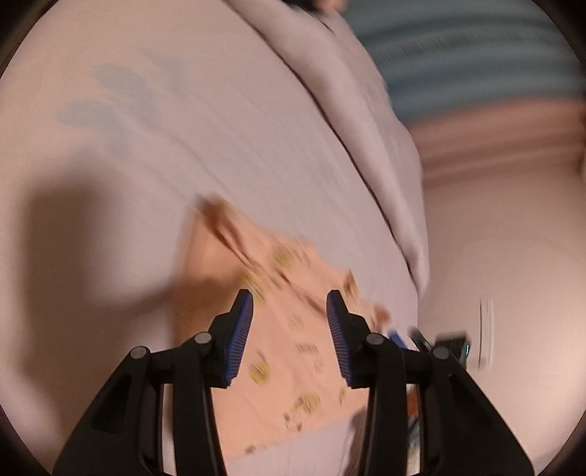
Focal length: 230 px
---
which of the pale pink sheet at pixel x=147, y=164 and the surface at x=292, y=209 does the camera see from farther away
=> the surface at x=292, y=209
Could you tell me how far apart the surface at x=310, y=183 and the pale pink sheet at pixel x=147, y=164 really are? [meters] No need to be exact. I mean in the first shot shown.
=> 0.23 m
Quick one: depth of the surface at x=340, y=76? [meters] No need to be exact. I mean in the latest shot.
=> 0.32 m
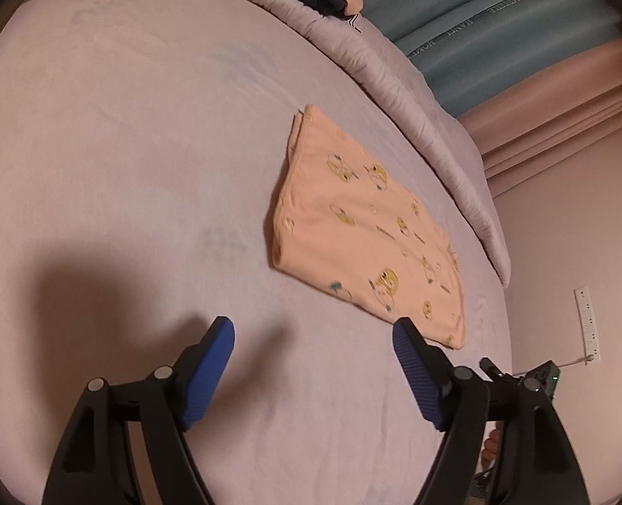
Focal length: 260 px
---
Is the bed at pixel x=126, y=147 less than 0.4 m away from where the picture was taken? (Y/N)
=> Y
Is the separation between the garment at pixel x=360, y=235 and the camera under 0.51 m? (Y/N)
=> Y
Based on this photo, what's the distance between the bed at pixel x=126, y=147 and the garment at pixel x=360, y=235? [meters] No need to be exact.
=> 0.24 m
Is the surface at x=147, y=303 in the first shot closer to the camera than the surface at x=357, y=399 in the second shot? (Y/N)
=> Y
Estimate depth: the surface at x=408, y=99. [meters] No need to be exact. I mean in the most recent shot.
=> 0.51 m
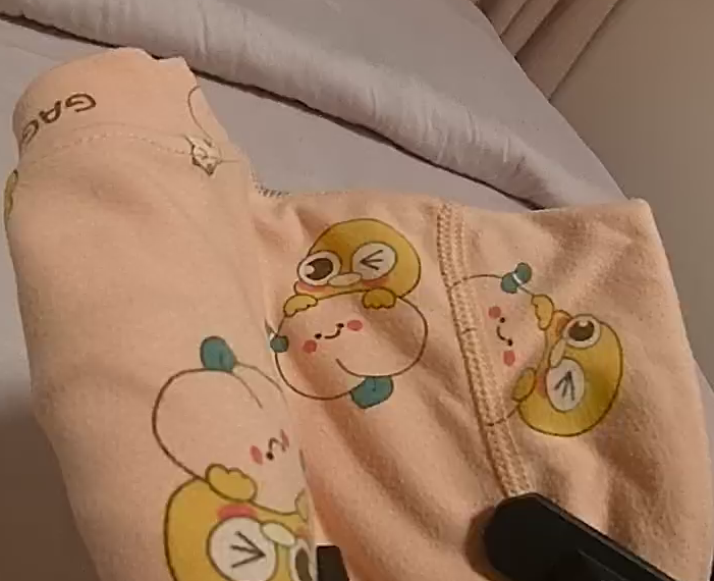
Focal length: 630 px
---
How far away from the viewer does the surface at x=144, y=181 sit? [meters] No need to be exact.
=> 0.11 m
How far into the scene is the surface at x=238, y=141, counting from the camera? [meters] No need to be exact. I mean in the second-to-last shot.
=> 0.23 m
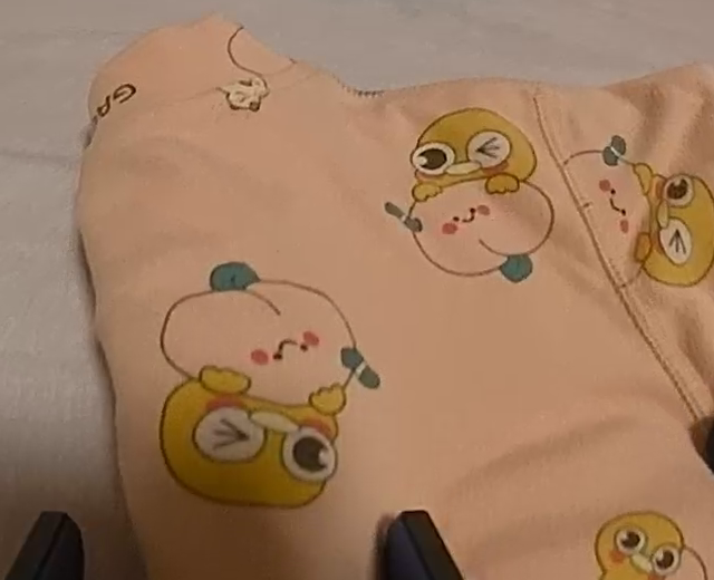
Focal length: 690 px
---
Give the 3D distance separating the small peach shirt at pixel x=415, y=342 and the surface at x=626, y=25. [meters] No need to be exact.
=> 0.25 m
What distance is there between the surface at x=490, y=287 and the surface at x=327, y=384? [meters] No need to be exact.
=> 0.05 m
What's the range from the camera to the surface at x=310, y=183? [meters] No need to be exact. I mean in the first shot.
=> 0.32 m
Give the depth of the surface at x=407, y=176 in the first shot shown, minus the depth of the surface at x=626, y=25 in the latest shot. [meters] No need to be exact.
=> 0.49 m
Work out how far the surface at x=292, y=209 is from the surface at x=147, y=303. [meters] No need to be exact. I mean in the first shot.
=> 0.20 m
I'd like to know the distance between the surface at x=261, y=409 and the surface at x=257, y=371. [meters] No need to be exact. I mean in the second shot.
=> 0.03 m
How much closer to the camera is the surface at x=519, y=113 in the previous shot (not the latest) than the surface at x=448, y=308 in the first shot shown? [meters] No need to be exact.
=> 0.23 m
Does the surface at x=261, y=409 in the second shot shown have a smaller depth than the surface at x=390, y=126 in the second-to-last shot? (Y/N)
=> Y
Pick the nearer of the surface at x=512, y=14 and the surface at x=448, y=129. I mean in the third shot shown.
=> the surface at x=448, y=129
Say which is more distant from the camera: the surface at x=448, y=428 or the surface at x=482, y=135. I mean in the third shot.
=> the surface at x=482, y=135
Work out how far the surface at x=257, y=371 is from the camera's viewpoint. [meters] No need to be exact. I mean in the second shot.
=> 0.17 m
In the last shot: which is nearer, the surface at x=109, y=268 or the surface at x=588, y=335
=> the surface at x=109, y=268
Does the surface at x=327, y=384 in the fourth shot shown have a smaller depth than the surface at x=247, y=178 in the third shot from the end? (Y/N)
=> Y
